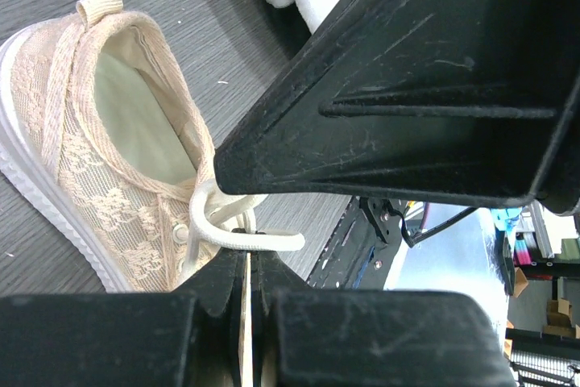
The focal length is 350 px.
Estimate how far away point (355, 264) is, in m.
0.36
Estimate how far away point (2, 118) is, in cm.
13.1
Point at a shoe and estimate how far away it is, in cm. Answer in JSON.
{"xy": [90, 125], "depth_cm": 12.1}
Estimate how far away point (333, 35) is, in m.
0.08
